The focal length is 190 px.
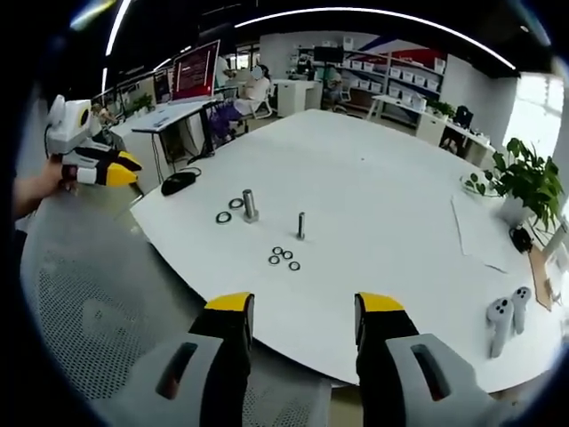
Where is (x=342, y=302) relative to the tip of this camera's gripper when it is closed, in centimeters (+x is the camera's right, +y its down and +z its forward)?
(5.7, 8.2, 12.9)

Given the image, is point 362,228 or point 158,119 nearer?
point 362,228

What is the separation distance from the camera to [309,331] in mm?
224

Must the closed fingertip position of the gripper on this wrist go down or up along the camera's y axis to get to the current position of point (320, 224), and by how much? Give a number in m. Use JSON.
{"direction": "up", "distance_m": 0.031}

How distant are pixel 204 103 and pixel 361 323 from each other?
28.45 inches

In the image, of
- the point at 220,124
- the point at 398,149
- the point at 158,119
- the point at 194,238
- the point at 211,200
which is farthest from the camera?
the point at 220,124

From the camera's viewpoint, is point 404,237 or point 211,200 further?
point 211,200

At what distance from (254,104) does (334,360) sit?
258.6 centimetres

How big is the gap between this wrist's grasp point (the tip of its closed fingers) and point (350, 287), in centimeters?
17.7

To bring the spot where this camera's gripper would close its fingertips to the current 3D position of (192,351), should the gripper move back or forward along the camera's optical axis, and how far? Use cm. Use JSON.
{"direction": "back", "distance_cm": 7.9}

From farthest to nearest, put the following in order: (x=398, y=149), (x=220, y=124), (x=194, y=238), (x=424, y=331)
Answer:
(x=220, y=124) → (x=398, y=149) → (x=194, y=238) → (x=424, y=331)

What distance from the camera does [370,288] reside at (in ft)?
0.89

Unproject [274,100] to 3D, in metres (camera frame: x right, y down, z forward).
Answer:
(-0.494, -2.343, 3.438)

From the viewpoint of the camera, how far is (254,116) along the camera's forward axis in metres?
2.20

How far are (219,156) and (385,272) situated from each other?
0.60 m

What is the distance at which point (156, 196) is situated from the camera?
429 mm

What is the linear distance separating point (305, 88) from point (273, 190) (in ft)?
12.15

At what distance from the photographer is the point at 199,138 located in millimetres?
1955

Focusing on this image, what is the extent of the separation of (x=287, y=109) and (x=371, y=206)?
3.52 m

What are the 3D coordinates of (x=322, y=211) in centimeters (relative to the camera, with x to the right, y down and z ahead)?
(5.3, -0.3, 40.2)

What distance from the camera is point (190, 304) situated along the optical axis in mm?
243

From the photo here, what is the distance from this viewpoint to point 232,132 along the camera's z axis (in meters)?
2.24

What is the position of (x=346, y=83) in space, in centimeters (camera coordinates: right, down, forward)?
(124.6, -332.6, 389.1)

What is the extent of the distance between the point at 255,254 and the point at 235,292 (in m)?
0.08

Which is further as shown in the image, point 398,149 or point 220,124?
point 220,124

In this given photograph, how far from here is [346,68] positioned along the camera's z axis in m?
4.07

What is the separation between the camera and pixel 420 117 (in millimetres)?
2080
